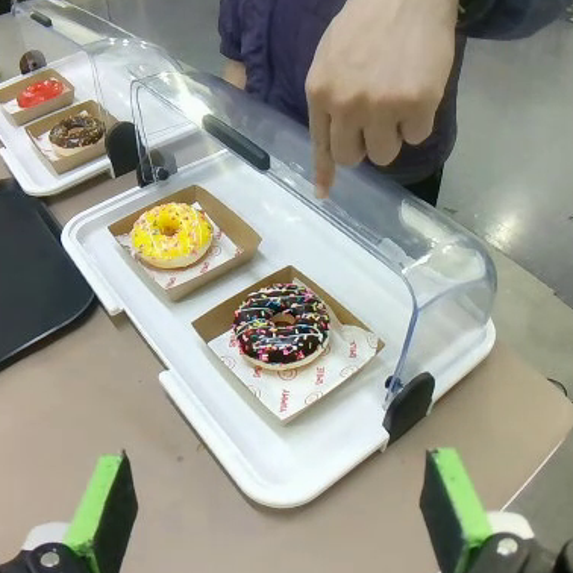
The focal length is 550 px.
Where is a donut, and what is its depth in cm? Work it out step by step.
Location: (281, 325)
Edges: (237, 342), (327, 312)
Size in the image = sqrt((327 - 237)^2 + (342 - 312)^2) = 95 px
True size: about 9.1 cm
Distance from the camera = focal length * true size / size in the image = 550 * 9.1 / 95 = 52.7 cm
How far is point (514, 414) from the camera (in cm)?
48.2
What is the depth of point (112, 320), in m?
0.583
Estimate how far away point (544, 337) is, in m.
1.623
